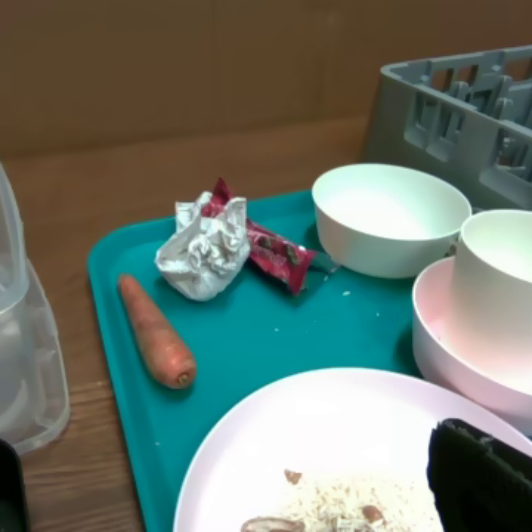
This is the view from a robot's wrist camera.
Input: Were the photo reflected across its vertical midline, where would the carrot end up, left or right?
Output: Right
Input: Sweeping your eyes across from the right edge, would the carrot be seen before or after the midpoint?
Output: After
